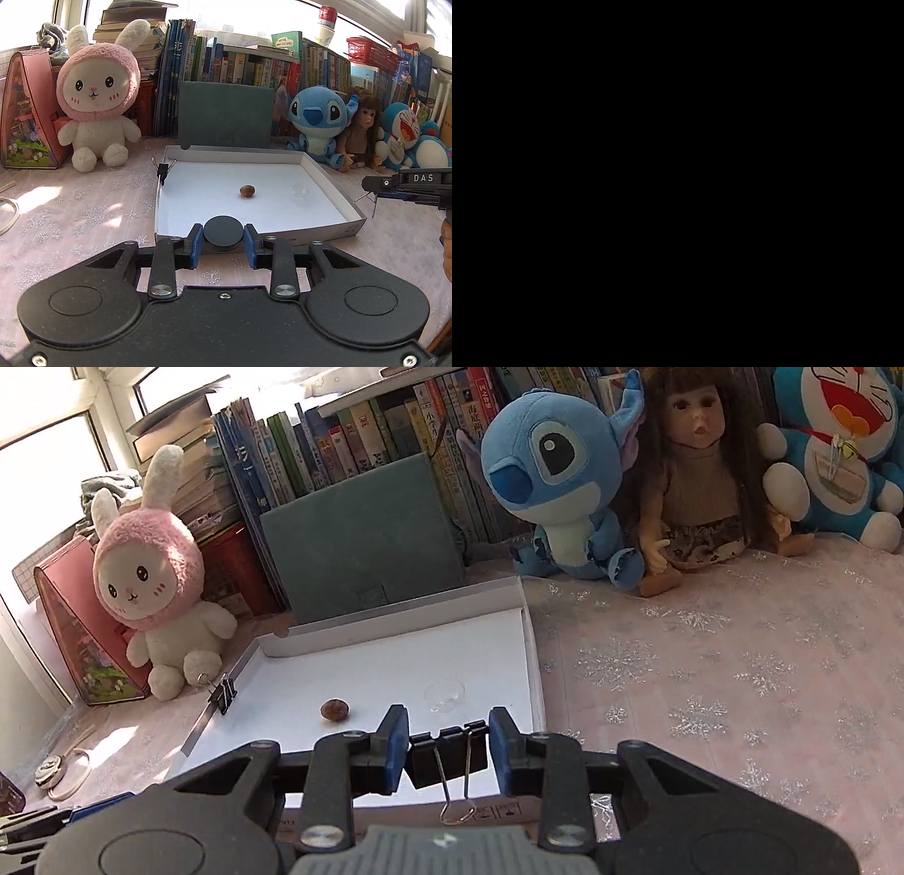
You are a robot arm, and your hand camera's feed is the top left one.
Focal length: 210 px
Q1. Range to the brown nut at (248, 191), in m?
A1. It's about 0.330 m away.

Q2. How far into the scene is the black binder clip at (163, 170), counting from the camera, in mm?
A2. I'd say 312 mm.

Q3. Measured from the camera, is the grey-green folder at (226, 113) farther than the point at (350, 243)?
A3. Yes

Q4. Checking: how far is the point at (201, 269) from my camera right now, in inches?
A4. I'd estimate 8.5 in.

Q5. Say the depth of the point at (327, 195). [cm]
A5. About 36.5 cm from the camera.

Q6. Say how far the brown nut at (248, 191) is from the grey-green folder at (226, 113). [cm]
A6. Estimated: 20.5 cm.

